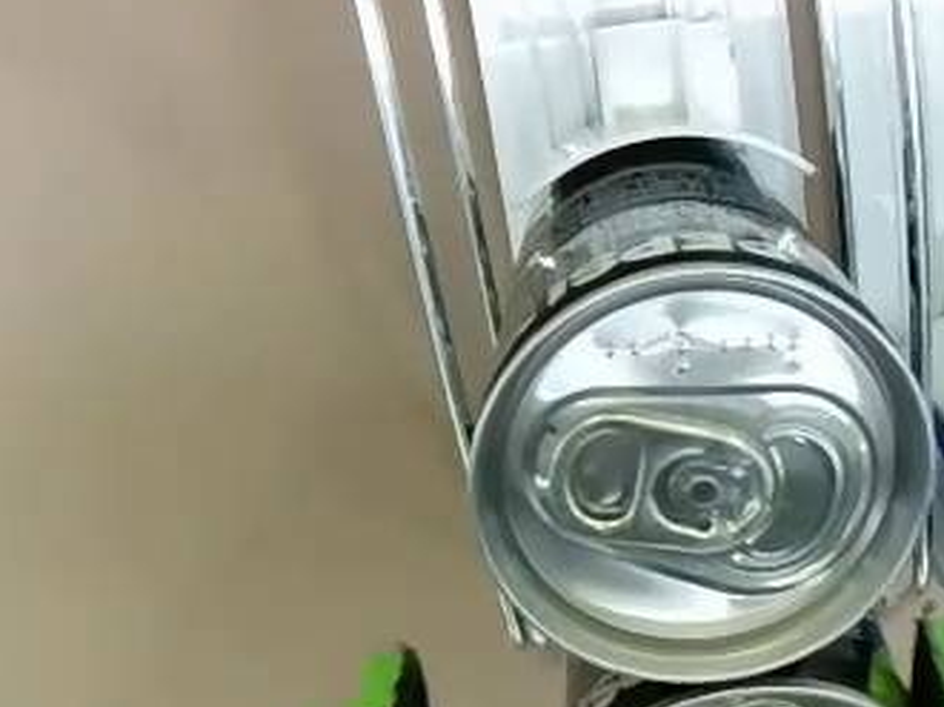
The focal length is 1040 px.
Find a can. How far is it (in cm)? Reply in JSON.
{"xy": [699, 465], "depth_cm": 11.0}
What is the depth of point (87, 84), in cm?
21.5
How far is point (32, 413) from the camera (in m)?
0.248
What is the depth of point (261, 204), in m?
0.227
